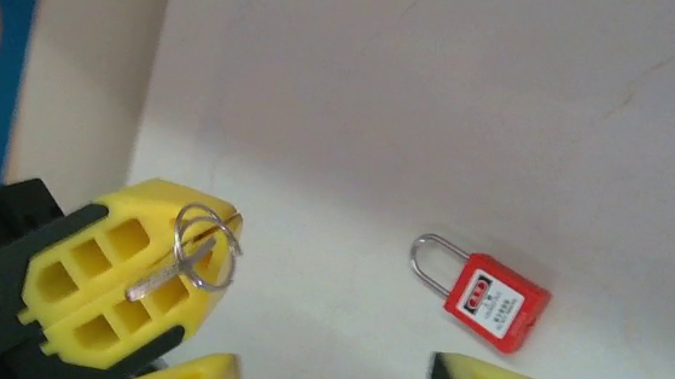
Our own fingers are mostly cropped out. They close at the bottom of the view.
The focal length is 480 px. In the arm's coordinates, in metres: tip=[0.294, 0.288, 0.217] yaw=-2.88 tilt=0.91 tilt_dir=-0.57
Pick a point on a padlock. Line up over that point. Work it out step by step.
Padlock: at (493, 298)
Spot straight below the gripper: (591, 320)
Error right in the picture ~ -0.045 m
Error up in the picture ~ 0.011 m
Picture right, in the arm's axes = (cos(yaw), sin(yaw)) = (cos(-2.88), sin(-2.88)) = (-0.966, -0.259)
Picture up, in the arm's axes = (-sin(yaw), cos(yaw)) = (0.259, -0.966)
Move = error right * picture right + error up * picture up = -0.045 * (-0.966, -0.259) + 0.011 * (0.259, -0.966) = (0.046, 0.001) m
Target = tip + move = (0.294, 0.288) + (0.046, 0.001) = (0.340, 0.289) m
Length of the move = sqrt(0.046**2 + 0.001**2) = 0.046 m
Lined up already (within 0.02 m)? 0.046 >= 0.02, so no
